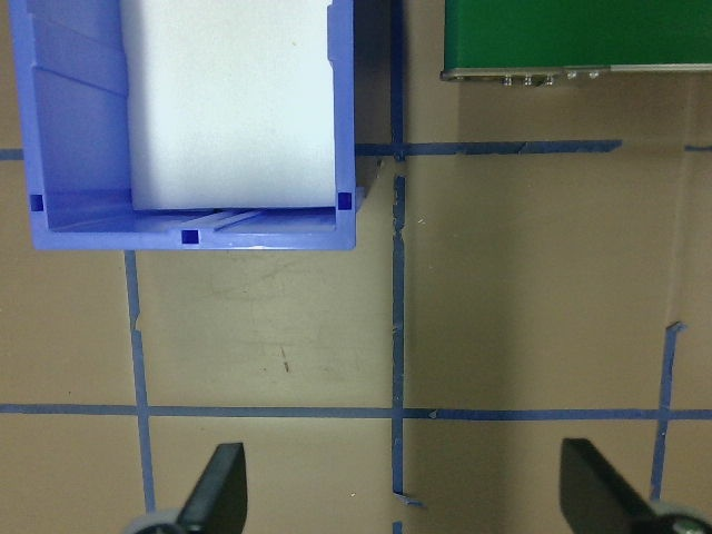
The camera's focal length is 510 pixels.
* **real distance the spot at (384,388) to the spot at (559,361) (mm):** 159
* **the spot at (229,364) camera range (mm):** 479
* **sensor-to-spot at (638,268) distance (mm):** 442
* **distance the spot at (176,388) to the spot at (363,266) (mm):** 213
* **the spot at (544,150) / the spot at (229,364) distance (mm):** 337
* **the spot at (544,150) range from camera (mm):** 429
